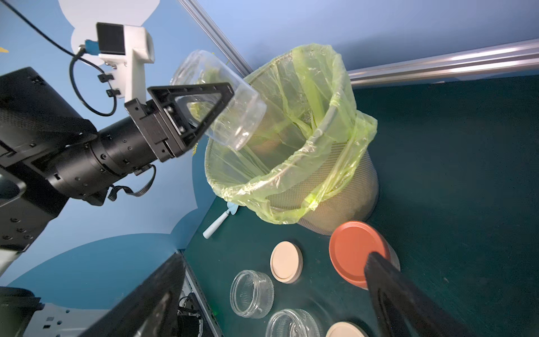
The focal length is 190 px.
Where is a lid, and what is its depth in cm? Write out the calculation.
Position in the image: (356, 239)
Endpoints: (339, 274), (373, 228)
Size in pixels = sqrt((373 - 339)**2 + (274 - 228)**2) = 57 px
Real size ~ 8.0 cm
Depth = focal length * real size / size in pixels = 190 * 8.0 / 57 = 26.7 cm
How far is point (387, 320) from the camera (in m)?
0.080
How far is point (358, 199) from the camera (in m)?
0.335
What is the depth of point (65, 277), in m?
0.581
